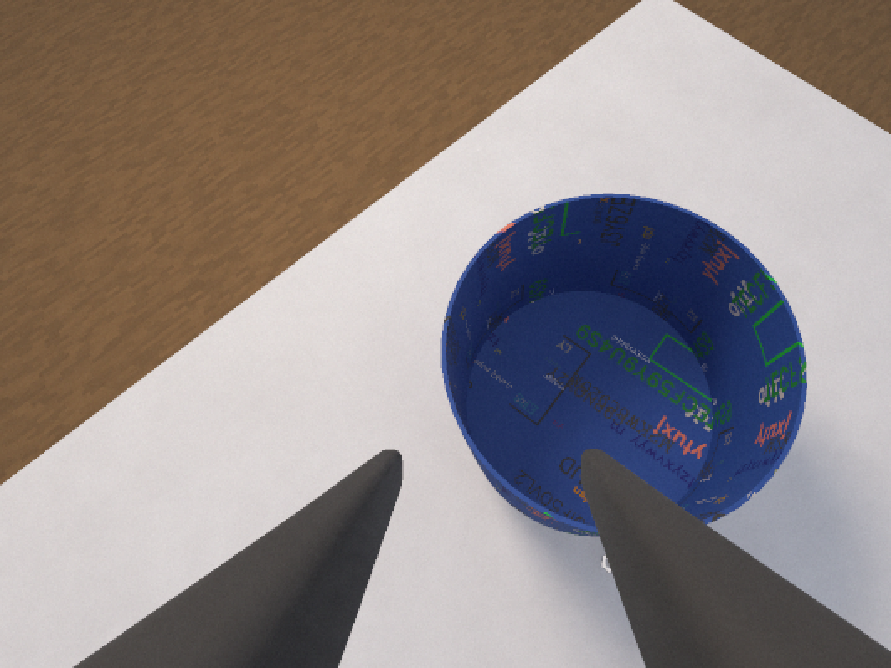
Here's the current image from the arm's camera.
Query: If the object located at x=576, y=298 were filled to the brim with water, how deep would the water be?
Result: 12 cm.
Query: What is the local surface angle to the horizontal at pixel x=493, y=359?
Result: 0°.
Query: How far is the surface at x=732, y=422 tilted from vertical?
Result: 0°.
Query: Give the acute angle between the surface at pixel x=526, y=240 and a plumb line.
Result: 0°.
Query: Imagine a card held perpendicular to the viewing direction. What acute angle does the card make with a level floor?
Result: 22°.
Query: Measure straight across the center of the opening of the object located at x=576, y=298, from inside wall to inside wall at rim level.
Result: 17 cm.
